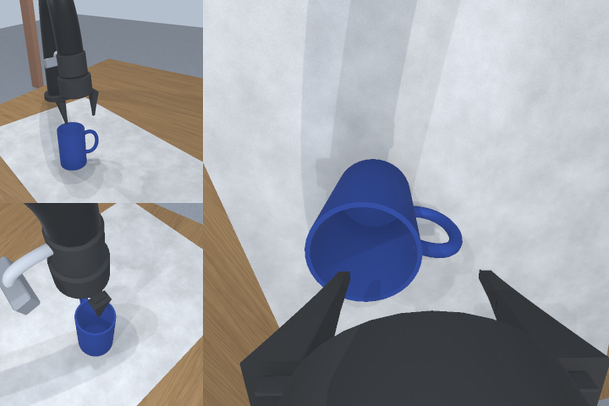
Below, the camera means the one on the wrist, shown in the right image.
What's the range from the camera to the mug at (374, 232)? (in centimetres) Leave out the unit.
24.9
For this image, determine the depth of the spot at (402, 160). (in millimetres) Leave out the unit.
241
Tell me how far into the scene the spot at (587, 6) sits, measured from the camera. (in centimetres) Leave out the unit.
20.4
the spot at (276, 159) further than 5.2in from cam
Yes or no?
yes
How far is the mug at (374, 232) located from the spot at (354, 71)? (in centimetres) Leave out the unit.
13.9
